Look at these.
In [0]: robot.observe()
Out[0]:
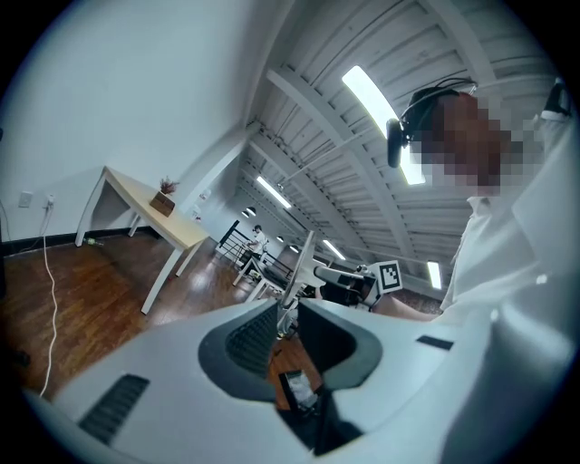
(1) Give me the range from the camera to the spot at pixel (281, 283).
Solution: The distance from the camera to the spot at pixel (281, 283) comes out to 1.89 metres.
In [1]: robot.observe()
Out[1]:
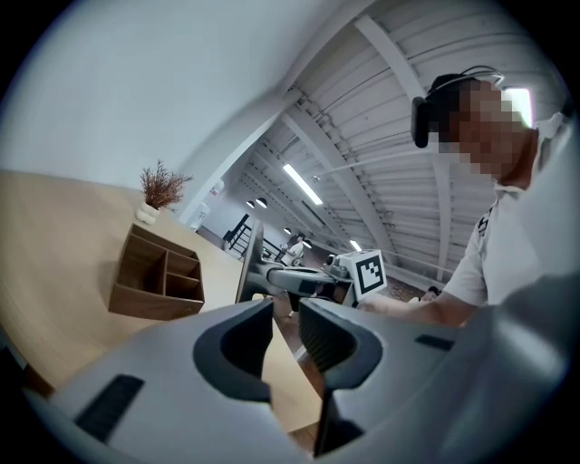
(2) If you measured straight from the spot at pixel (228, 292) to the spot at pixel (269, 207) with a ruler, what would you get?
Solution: In the real scene, the spot at pixel (228, 292) and the spot at pixel (269, 207) are separated by 4.10 metres, point to point.
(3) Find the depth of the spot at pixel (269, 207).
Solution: Judging by eye, the spot at pixel (269, 207) is 4.42 metres from the camera.
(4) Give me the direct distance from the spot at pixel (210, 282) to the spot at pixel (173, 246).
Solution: The spot at pixel (210, 282) and the spot at pixel (173, 246) are 0.22 metres apart.
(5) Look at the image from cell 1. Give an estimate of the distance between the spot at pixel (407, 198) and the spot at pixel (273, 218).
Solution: The spot at pixel (407, 198) and the spot at pixel (273, 218) are 3.64 metres apart.
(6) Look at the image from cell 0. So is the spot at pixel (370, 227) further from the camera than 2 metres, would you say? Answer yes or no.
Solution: Yes
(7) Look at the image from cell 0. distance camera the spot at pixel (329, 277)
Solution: The spot at pixel (329, 277) lies at roughly 0.26 metres from the camera.
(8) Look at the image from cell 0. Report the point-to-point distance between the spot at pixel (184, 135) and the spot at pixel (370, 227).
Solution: As the crow flies, the spot at pixel (184, 135) to the spot at pixel (370, 227) is 3.87 metres.
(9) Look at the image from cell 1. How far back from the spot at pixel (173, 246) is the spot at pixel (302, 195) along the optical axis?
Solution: Depth-wise, the spot at pixel (302, 195) exceeds the spot at pixel (173, 246) by 3.77 metres.
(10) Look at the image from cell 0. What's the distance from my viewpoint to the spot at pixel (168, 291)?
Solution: The z-distance from the camera to the spot at pixel (168, 291) is 1.11 metres.
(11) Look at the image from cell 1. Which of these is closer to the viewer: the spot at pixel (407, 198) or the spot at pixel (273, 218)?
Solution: Looking at the spot at pixel (407, 198) and the spot at pixel (273, 218), the camera sits closer to the spot at pixel (407, 198).
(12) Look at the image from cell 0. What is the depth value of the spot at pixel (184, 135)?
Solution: From where the picture was taken, the spot at pixel (184, 135) is about 1.12 metres away.
